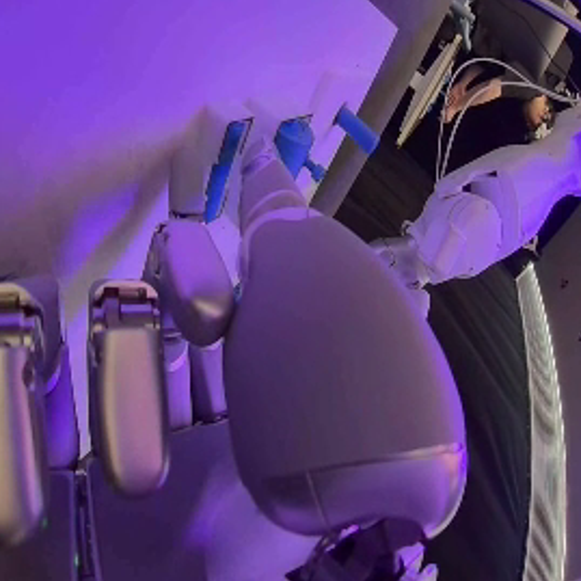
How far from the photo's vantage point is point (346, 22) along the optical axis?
0.560ft

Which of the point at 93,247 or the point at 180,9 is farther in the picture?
the point at 93,247

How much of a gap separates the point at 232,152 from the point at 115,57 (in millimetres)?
67

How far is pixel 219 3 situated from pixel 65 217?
0.285 feet

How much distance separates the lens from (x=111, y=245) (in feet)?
0.378

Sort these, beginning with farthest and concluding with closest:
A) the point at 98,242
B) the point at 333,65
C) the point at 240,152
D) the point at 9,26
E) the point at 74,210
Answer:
the point at 333,65 → the point at 240,152 → the point at 98,242 → the point at 74,210 → the point at 9,26

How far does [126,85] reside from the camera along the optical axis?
0.074 meters

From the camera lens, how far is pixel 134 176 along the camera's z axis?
10.3cm

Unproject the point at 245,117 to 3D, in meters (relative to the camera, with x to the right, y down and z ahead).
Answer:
(-0.020, -0.064, 0.123)

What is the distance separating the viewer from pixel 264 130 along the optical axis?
0.447 ft

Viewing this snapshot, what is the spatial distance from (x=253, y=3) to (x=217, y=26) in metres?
0.021

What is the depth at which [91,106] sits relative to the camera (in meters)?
0.068

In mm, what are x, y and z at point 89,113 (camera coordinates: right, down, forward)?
(-61, -44, 68)

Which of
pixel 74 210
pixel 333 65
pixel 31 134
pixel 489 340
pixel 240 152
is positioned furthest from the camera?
pixel 489 340

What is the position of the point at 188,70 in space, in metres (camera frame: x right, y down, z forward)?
(-0.037, -0.067, 0.092)

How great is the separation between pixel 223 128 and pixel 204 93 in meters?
0.015

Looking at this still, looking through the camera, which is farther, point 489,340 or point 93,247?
point 489,340

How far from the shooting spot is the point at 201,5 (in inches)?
3.06

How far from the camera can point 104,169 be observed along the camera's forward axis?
88 mm

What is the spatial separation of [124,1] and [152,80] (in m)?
0.028

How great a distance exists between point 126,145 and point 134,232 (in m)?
0.043

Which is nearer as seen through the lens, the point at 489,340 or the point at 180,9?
the point at 180,9

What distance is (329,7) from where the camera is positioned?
143mm
